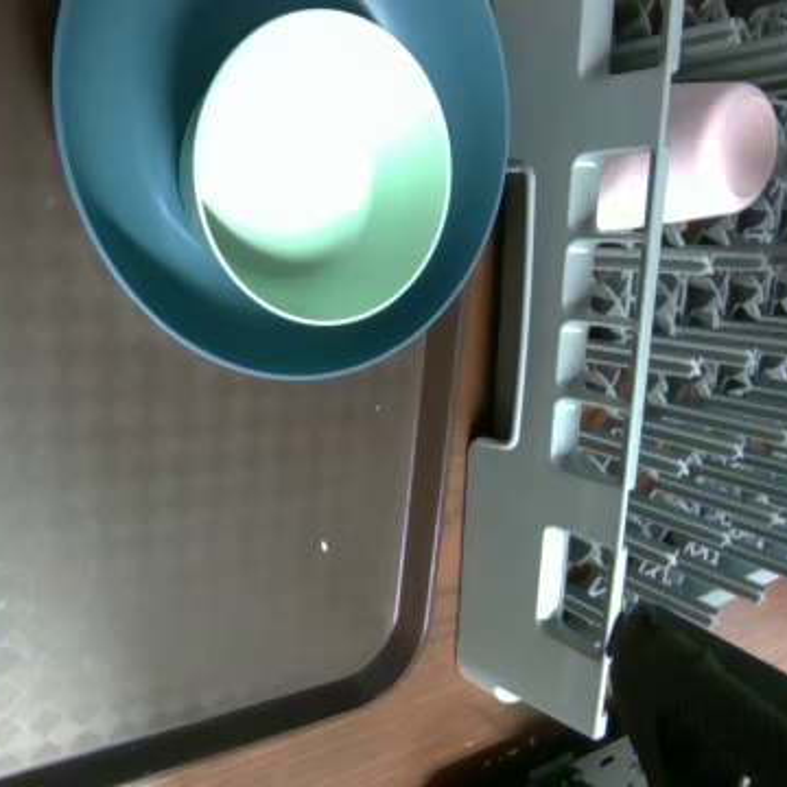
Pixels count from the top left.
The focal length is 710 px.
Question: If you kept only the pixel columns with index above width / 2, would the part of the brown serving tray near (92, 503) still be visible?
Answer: no

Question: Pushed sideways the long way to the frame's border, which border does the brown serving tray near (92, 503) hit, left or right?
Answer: right

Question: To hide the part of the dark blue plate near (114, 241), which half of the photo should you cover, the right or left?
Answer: left

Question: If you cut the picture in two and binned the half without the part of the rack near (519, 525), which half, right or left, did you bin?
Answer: left

